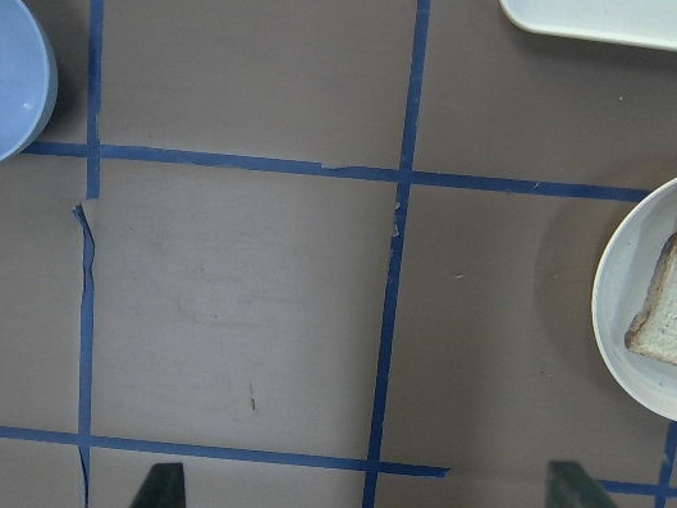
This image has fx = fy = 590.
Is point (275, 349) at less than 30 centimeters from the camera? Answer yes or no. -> No
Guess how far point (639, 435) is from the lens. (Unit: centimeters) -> 49.0 centimeters
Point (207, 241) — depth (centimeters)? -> 45.9 centimeters
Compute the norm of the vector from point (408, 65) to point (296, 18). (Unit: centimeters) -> 9.0 centimeters
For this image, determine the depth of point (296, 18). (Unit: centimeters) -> 43.9 centimeters
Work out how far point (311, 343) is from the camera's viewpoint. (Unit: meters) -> 0.473 meters
